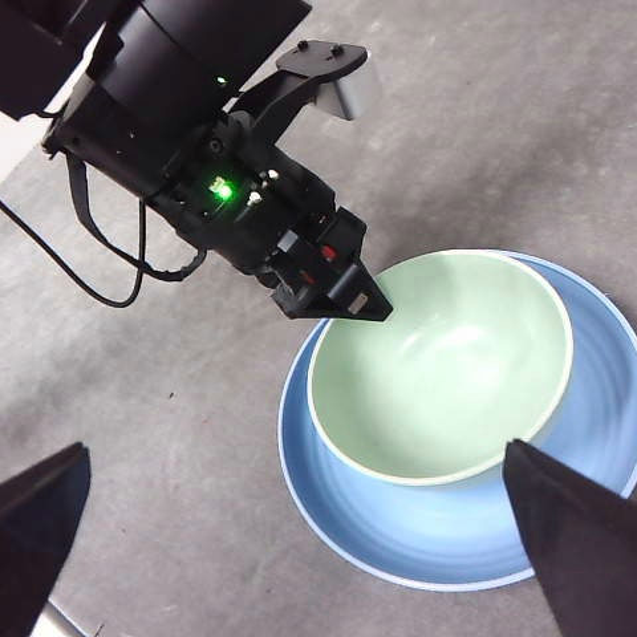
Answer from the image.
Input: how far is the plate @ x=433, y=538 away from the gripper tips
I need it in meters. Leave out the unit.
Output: 0.218
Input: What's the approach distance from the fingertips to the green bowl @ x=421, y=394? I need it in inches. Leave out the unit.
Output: 8.1
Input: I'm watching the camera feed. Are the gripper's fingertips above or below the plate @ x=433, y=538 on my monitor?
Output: above
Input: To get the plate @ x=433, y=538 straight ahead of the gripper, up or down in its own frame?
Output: down
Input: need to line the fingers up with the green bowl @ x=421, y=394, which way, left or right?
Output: right
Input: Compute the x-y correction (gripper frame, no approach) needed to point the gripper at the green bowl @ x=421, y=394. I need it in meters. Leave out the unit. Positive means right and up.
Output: [0.072, -0.098]
